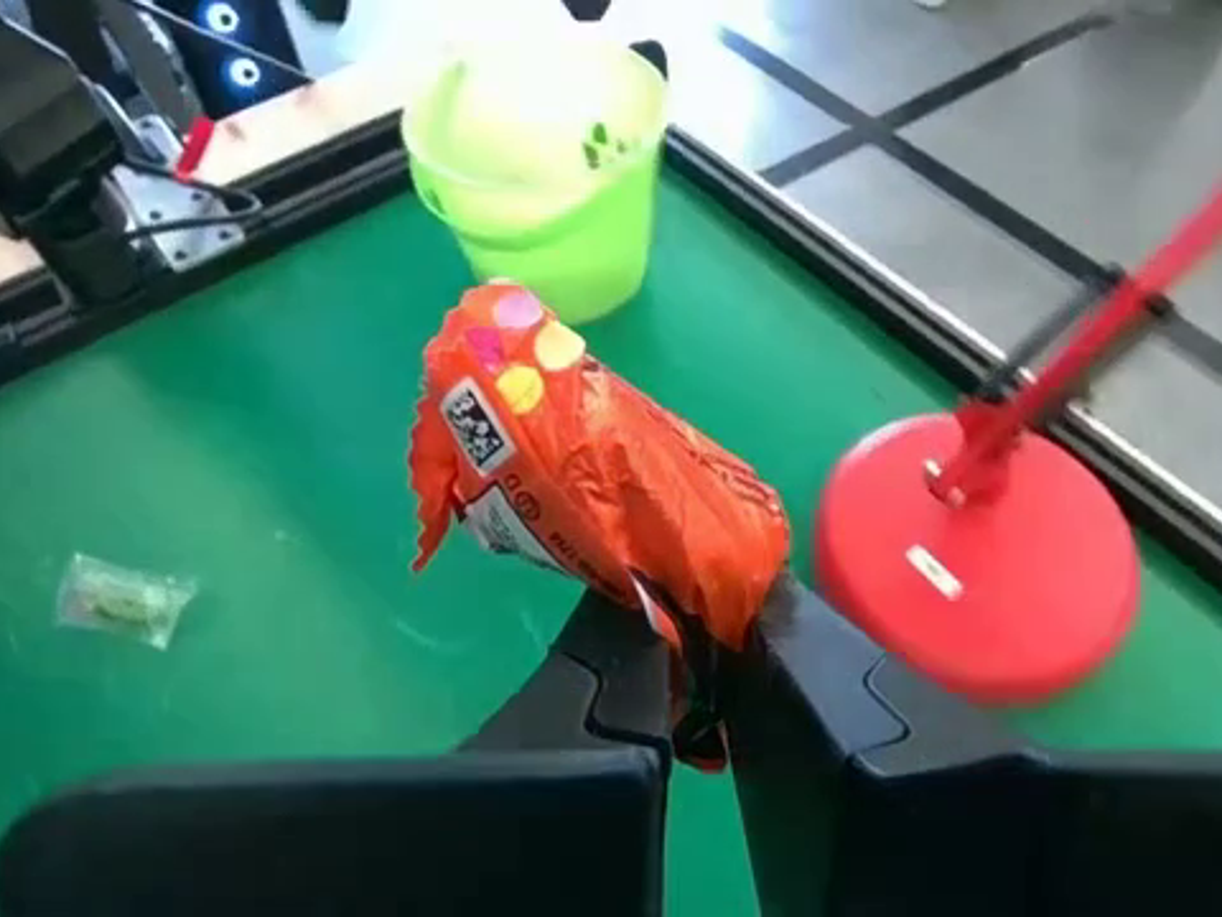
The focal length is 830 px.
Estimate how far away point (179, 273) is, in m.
0.542
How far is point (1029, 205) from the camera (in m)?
1.799
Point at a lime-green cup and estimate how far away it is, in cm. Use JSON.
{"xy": [535, 118], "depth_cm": 52.6}
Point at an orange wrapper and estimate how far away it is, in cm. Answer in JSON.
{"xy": [594, 487], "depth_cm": 7.4}
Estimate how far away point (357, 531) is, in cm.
43.8
